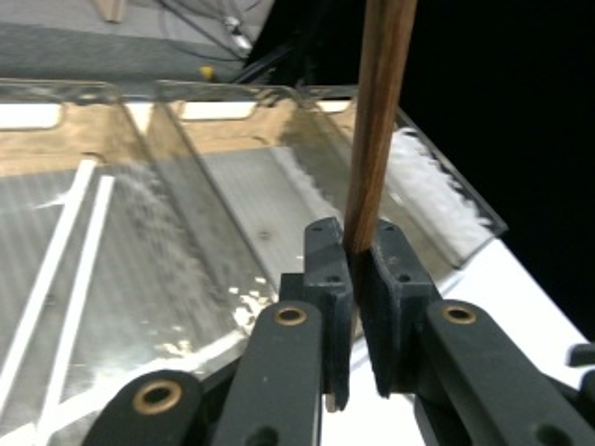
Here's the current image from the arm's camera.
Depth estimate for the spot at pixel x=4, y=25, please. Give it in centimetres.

About 133.4 cm.

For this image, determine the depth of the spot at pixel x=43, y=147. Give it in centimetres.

Approximately 32.5 cm.

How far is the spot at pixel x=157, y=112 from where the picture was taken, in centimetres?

It's roughly 34.3 cm from the lens.

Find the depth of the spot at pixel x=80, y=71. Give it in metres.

Close to 1.368 m.

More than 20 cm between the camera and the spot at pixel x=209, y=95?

Yes

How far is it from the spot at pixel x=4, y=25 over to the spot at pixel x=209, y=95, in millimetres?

About 1381 mm, straight-line.

